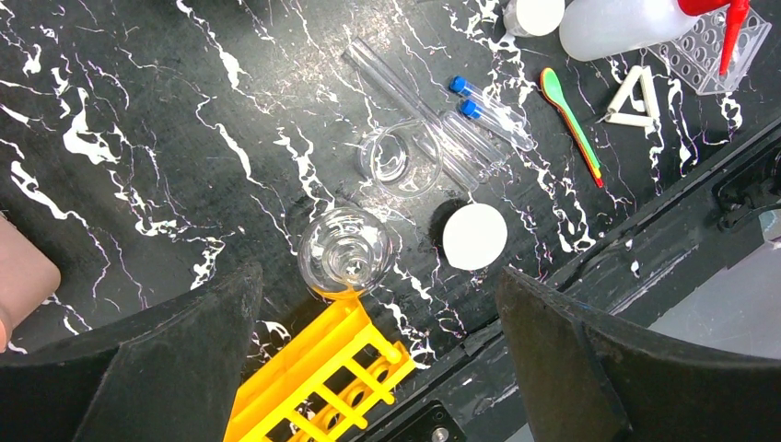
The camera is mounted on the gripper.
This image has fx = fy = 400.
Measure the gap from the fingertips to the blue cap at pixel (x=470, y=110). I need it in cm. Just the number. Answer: 26.3
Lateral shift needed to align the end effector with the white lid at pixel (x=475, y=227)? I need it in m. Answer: right 0.090
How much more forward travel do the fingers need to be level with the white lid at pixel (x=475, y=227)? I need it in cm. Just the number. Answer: 15.8
